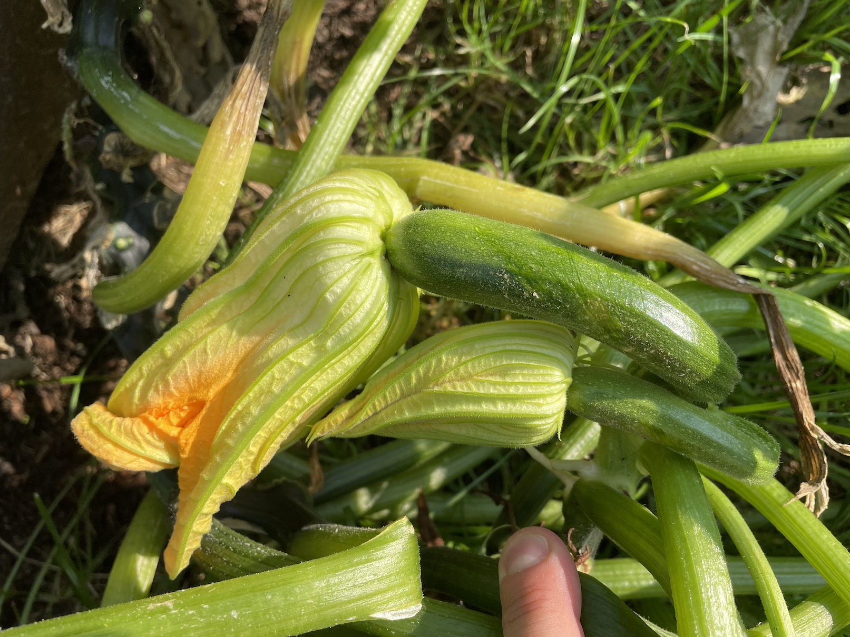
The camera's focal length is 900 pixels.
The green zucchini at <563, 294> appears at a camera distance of 240 mm.
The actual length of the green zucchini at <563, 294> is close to 100 mm.
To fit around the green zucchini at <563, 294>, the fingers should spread 22 mm.
